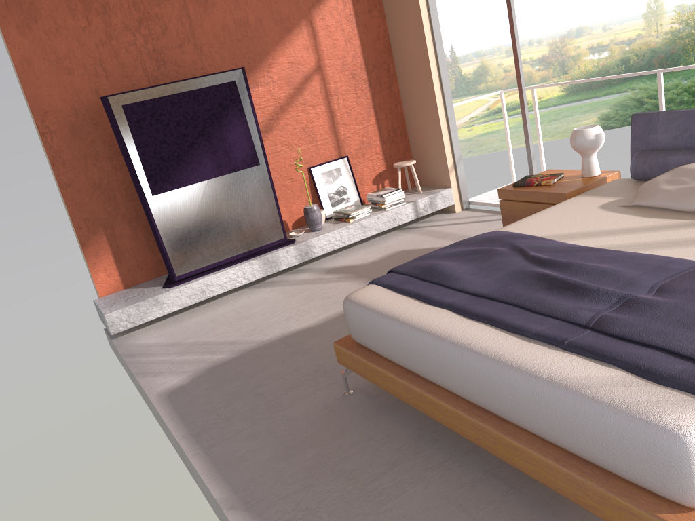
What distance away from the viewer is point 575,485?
1.86 m

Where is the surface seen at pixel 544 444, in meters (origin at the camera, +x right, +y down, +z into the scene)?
(0.66, 0.61, 2.00)

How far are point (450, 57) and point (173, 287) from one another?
19007 millimetres

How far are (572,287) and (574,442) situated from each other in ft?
2.31

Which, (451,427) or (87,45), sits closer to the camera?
(451,427)

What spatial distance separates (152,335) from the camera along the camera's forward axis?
4797mm

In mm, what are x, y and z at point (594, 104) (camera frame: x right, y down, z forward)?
(8827, -5558, 21476)

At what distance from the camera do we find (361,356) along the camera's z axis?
2.93 meters

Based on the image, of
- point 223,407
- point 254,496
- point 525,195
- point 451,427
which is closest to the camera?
point 451,427

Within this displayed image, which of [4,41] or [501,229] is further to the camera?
[4,41]

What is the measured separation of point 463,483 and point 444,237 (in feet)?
11.1

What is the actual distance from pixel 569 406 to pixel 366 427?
1.26 m

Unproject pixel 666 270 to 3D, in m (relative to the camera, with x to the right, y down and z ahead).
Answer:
(1.27, 0.04, 2.41)

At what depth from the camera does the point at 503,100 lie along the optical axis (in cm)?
639

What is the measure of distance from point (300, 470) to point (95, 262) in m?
3.25

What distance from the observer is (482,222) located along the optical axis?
5.76 meters

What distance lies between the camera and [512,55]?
21.3 metres

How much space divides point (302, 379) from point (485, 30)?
20421 millimetres

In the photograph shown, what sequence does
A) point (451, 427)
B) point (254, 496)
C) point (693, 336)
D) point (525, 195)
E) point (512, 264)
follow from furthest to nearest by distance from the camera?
point (525, 195), point (512, 264), point (254, 496), point (451, 427), point (693, 336)

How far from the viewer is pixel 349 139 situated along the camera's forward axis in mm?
6188

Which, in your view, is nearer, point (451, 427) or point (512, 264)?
point (451, 427)

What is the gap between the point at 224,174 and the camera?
16.8 ft

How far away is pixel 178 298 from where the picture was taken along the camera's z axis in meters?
4.94
